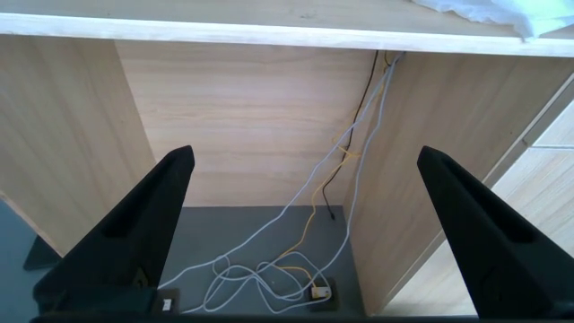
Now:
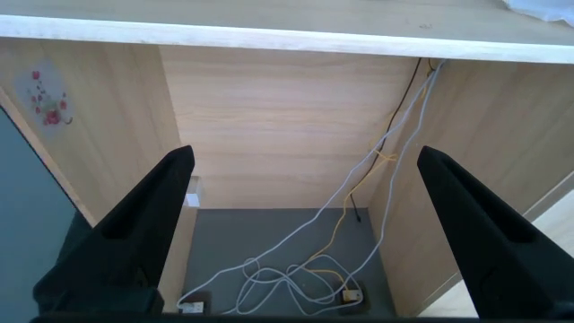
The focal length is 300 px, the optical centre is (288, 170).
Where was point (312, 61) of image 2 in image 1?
[270, 57]
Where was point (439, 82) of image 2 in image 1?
[396, 77]
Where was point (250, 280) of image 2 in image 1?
[219, 277]
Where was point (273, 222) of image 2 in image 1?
[246, 219]
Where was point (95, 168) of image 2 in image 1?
[26, 161]
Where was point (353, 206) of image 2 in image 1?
[326, 204]
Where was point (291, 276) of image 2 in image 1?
[260, 273]
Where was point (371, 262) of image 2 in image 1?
[340, 259]
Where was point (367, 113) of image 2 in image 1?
[331, 109]
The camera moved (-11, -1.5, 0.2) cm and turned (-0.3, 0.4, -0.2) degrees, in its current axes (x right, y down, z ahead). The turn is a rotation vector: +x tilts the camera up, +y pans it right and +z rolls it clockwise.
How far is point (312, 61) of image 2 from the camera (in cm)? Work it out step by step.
Match in image 1: (270, 57)
Lens distortion: small
With the camera's turn undone = (270, 57) rotated by (0.3, -0.4, 0.2) degrees = (268, 55)
Parallax in x = 268 - 312 = -44 px
Pixels from centre = 268 - 288 = -20 px
Depth = (focal length * move right - pixels from centre * move ahead) / parallax = (300 * (-11) - (-20) * 0.2) / (-44) = (-3300 - (-4)) / (-44) = -3296 / (-44) = 74.9 cm
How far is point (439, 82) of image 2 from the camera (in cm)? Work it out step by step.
Match in image 1: (396, 77)
Lens distortion: small
With the camera's turn undone = (396, 77) rotated by (0.3, -0.4, 0.2) degrees = (394, 76)
Parallax in x = 394 - 439 = -45 px
Pixels from centre = 394 - 288 = 106 px
Depth = (focal length * move right - pixels from centre * move ahead) / parallax = (300 * (-11) - 106 * 0.2) / (-45) = (-3300 - 21.2) / (-45) = -3321.2 / (-45) = 73.8 cm
